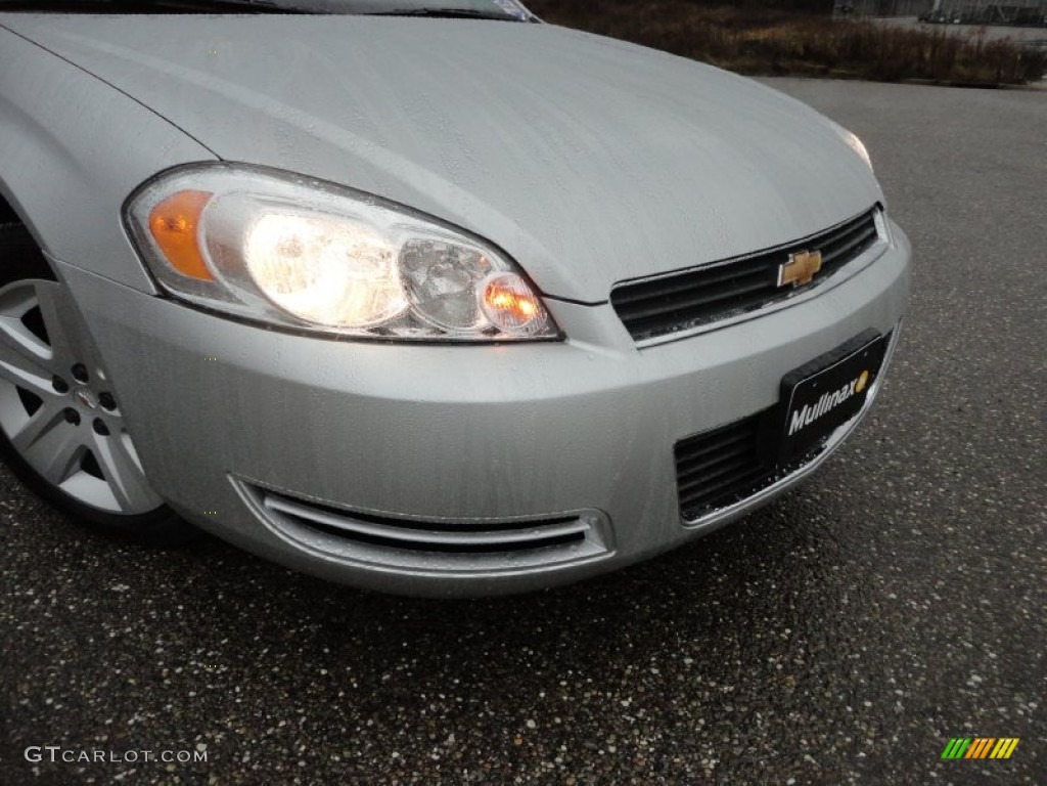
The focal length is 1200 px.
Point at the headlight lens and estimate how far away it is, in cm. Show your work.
Position in the image: (325, 258)
Edge pixels: (125, 211), (549, 314)
Span in the image = sqrt((549 - 125)^2 + (314 - 211)^2) = 436 px
Real span ≈ 55.8 cm
Distance from the camera = focal length * real span / span in the image = 1200 * 55.8 / 436 = 153.6 cm
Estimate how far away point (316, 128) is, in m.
1.600
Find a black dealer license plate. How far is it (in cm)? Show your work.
Position in the image: (826, 393)
Edge pixels: (777, 456), (879, 336)
Span in the image = sqrt((879 - 777)^2 + (456 - 336)^2) = 157 px
Real span ≈ 23.3 cm
Distance from the camera = focal length * real span / span in the image = 1200 * 23.3 / 157 = 178.1 cm
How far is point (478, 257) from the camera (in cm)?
154.8
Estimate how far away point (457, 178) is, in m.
1.576
